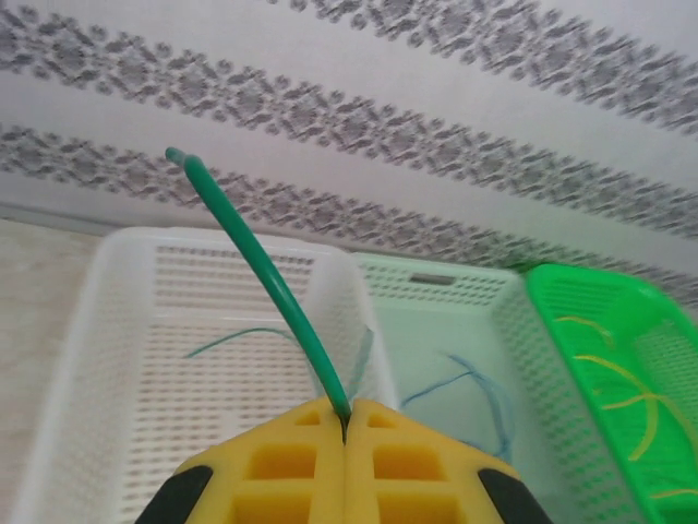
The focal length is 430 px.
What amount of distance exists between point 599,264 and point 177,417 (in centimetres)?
63.6

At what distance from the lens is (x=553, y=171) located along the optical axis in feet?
1.779

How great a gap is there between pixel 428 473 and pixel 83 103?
0.529 metres

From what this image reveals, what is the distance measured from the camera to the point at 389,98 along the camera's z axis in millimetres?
469

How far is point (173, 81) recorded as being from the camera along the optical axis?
0.446 metres

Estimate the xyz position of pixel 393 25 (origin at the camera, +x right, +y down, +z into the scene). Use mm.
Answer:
(50, -234, 416)

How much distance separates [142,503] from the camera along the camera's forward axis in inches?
13.88

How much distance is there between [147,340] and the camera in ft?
1.481

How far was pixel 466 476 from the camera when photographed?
2.45 inches

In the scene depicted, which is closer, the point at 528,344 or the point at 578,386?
the point at 578,386

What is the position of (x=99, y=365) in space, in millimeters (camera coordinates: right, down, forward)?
(-215, 88, 378)

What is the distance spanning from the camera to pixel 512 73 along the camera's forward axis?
453 mm

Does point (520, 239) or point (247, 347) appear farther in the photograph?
point (520, 239)

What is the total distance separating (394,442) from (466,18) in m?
0.449

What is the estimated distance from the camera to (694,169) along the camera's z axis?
54.6 centimetres

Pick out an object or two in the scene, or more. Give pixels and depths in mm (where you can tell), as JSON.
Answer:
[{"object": "white basket", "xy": [132, 329], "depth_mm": 444}, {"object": "blue cable", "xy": [495, 406]}, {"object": "dark green cable", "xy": [253, 257]}]

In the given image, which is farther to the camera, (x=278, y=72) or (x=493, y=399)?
(x=493, y=399)

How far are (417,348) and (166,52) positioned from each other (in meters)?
0.439
